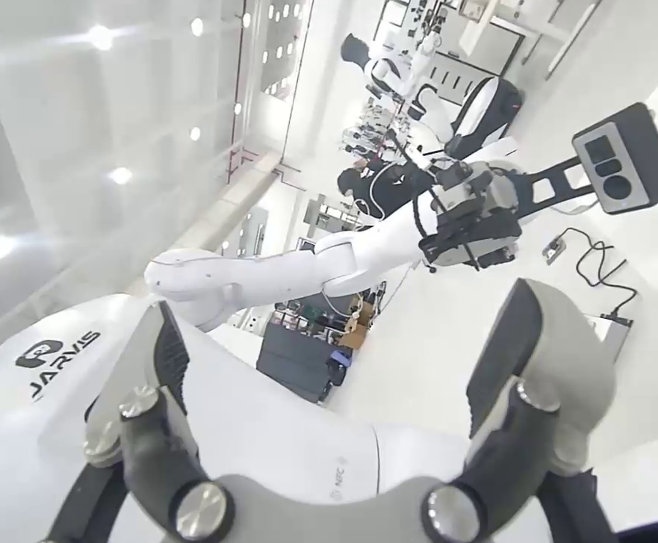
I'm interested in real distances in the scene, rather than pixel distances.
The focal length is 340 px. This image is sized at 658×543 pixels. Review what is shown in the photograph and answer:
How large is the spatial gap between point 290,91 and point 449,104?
4.516 metres

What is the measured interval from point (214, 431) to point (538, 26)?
124.10 inches

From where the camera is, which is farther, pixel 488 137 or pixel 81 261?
pixel 81 261

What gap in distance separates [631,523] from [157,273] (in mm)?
918

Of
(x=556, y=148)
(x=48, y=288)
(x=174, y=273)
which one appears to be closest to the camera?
(x=174, y=273)

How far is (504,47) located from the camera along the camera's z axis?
10.584 ft

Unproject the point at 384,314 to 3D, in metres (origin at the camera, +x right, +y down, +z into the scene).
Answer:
(0.723, 0.561, 4.334)

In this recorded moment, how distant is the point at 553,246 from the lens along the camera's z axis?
5.275 feet

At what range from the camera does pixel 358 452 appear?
35.1 cm

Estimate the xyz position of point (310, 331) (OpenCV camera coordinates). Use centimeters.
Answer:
(-28.9, 95.4, 528.7)

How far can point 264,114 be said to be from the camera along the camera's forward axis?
7.364 meters

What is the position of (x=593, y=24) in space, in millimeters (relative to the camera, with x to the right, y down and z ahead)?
(1640, -1528, 2071)

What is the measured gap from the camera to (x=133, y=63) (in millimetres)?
4926

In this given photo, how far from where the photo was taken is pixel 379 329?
4.308m

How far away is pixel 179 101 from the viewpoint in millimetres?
5895

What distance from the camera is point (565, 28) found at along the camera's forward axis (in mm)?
2366

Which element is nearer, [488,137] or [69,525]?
[69,525]

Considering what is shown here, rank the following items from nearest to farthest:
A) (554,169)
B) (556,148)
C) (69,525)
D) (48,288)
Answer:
1. (69,525)
2. (554,169)
3. (556,148)
4. (48,288)

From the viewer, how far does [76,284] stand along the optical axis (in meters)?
5.143

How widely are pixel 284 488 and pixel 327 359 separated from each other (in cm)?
515.7

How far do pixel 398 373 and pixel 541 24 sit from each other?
287.2 centimetres

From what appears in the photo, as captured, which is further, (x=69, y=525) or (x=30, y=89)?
(x=30, y=89)

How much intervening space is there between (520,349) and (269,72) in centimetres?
811.6
